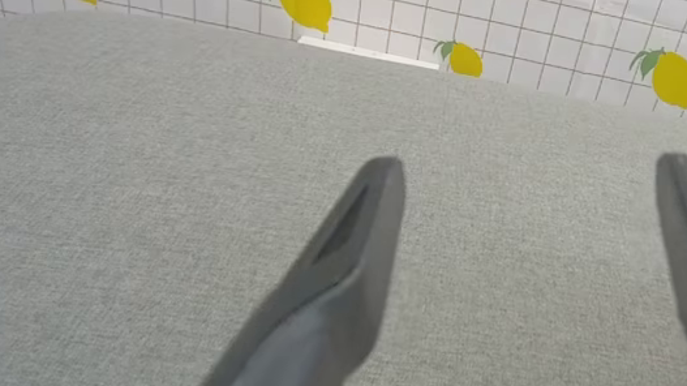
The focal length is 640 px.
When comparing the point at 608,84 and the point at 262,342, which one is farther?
the point at 608,84

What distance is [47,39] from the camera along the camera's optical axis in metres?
0.468

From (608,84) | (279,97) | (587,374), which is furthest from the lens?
(608,84)

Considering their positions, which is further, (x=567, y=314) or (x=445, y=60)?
(x=445, y=60)

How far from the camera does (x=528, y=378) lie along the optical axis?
24.6 cm

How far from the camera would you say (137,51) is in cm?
45.3

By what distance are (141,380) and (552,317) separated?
157 millimetres

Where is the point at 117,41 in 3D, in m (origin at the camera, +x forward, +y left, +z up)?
(0.467, 0.149, 0.105)

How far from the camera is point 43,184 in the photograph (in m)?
0.328

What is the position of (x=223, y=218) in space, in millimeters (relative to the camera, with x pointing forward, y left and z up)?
(310, 52, -10)

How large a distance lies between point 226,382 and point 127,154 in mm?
293

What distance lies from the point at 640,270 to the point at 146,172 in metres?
0.244

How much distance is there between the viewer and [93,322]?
0.264 meters

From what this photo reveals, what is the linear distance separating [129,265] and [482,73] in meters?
0.787

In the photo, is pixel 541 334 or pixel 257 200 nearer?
pixel 541 334

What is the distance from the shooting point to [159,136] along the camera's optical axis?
365mm

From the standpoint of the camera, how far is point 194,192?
325 mm

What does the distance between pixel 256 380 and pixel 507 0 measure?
91.8 cm

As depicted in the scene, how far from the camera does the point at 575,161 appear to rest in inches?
14.69

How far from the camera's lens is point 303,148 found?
0.362 metres

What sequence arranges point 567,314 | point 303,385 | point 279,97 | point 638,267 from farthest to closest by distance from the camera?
point 279,97 > point 638,267 > point 567,314 > point 303,385

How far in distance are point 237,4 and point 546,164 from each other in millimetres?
753

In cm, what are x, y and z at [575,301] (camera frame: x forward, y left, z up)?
(27.5, -10.2, -4.9)
